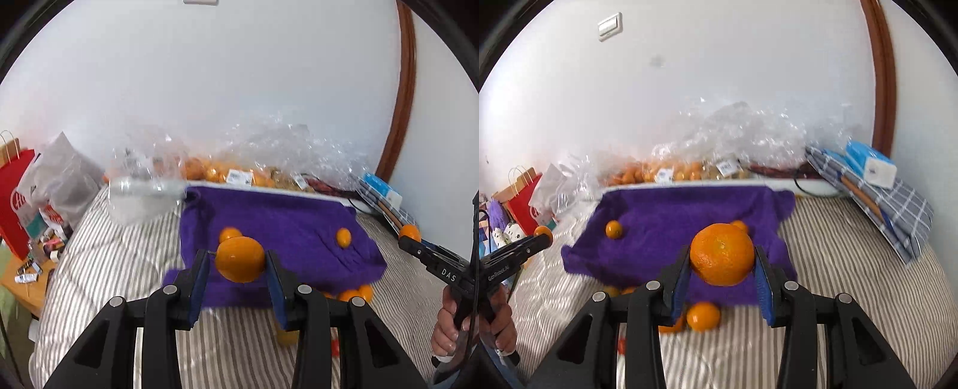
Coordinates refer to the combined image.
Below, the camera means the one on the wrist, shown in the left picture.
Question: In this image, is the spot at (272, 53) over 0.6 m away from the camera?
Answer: no

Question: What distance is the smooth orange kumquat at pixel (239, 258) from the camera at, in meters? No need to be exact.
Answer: Estimated at 0.11 m.

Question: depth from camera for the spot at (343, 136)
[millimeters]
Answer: Depth: 516 mm.

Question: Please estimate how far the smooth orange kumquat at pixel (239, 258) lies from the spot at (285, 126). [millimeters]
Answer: My estimate is 460 mm.

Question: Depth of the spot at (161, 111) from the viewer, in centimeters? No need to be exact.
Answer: The depth is 39 cm.

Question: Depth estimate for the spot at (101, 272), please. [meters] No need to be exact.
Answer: I'd estimate 0.19 m.

